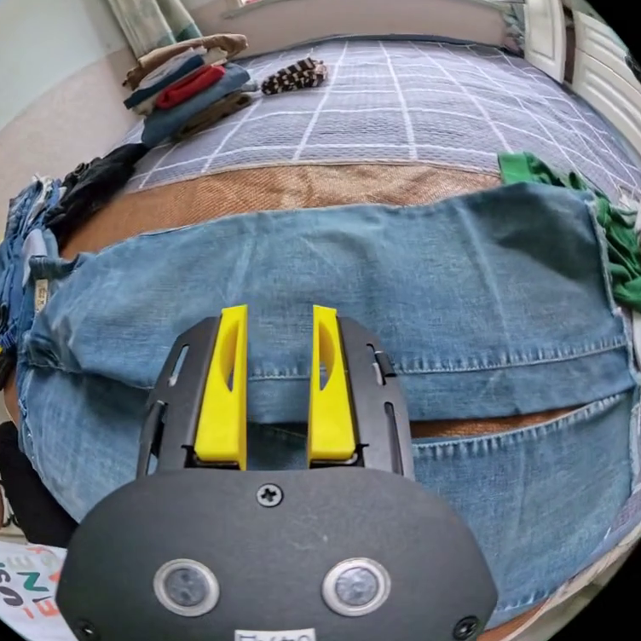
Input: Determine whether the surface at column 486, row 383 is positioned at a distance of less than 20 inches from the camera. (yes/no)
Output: Yes.
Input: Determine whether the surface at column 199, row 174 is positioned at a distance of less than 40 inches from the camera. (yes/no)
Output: Yes.
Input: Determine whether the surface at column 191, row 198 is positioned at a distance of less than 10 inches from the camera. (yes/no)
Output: No.
